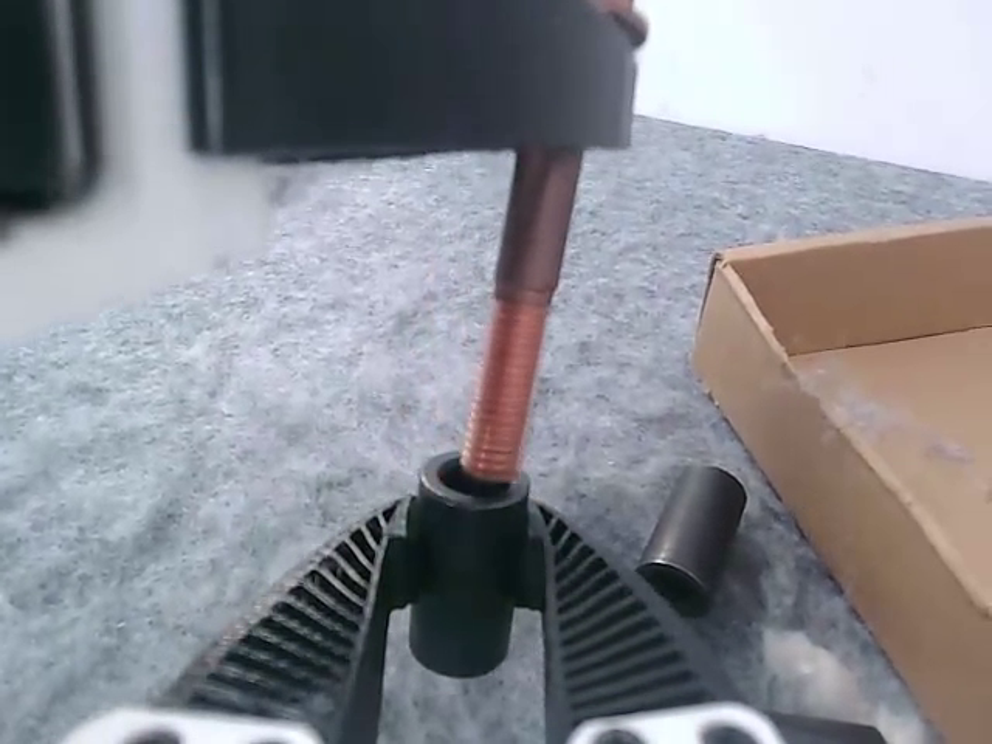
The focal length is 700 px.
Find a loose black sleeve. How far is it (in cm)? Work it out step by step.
Position in the image: (695, 537)
Opposite edges: (659, 520), (729, 552)
Size in the image = sqrt((729 - 659)**2 + (552 - 520)**2) = 77 px
Physical size ~ 1.8 cm
Distance = focal length * physical size / size in the image = 700 * 1.8 / 77 = 16.4 cm
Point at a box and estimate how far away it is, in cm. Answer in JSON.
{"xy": [808, 403], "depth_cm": 16.5}
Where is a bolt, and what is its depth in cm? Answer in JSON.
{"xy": [515, 351], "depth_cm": 10.5}
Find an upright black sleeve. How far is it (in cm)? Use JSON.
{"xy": [462, 575], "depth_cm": 11.1}
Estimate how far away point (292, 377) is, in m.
0.236
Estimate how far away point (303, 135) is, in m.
0.052
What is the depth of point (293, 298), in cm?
28.0
